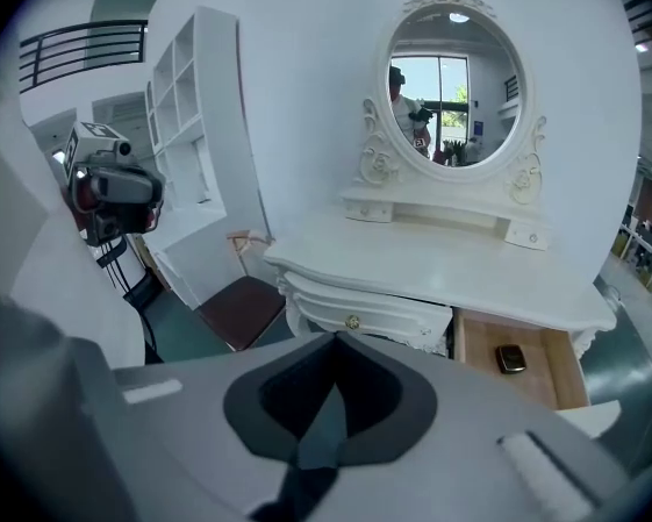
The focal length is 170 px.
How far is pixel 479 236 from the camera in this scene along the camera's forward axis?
0.445 m

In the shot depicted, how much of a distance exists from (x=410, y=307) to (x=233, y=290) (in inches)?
36.18

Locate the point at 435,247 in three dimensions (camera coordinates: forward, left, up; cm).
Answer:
(43.3, -30.1, 3.6)

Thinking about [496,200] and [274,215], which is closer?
[496,200]

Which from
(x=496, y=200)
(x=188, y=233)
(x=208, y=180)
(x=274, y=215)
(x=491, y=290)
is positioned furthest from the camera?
(x=208, y=180)

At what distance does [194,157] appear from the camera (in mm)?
1128

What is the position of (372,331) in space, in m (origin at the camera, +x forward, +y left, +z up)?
(0.413, -0.113, -0.177)

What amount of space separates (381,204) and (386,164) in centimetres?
16.2

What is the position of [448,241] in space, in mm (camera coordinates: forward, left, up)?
(448, -359, 55)

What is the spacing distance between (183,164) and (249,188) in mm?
753

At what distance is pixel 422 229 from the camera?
51.8 cm

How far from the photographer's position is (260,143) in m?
0.836

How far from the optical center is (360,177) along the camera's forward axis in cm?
63.6

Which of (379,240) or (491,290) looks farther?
(379,240)

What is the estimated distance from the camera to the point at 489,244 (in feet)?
1.325

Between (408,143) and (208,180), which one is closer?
(408,143)

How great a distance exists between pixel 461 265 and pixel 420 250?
0.372 feet

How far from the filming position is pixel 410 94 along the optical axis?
0.416 metres

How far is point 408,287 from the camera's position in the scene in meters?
0.337

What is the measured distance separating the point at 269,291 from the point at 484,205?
1.009 meters

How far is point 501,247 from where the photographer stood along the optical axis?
1.270 ft

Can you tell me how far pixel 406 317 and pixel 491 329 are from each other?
0.254m

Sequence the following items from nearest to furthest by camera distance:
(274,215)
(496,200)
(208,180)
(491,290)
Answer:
(491,290), (496,200), (274,215), (208,180)
